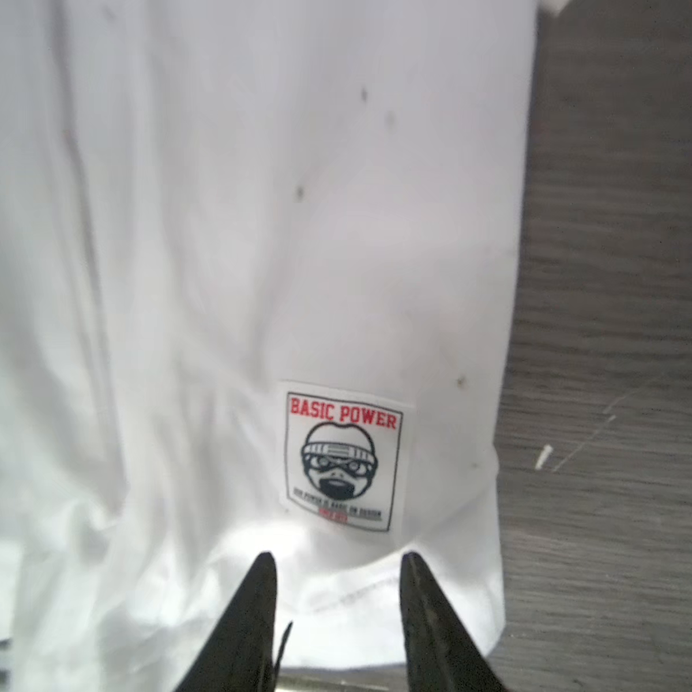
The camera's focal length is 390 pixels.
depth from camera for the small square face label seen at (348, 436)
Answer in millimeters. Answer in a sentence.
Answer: The small square face label seen at (348, 436) has a depth from the camera of 111 mm.
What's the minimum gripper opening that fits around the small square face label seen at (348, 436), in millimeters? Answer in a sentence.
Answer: The true width of the small square face label seen at (348, 436) is 36 mm.
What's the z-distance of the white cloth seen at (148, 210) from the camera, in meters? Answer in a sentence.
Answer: The white cloth seen at (148, 210) sits 0.091 m from the camera.
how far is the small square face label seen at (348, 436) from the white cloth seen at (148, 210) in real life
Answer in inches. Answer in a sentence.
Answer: The estimated distance from the small square face label seen at (348, 436) to the white cloth seen at (148, 210) is 2.9 in.
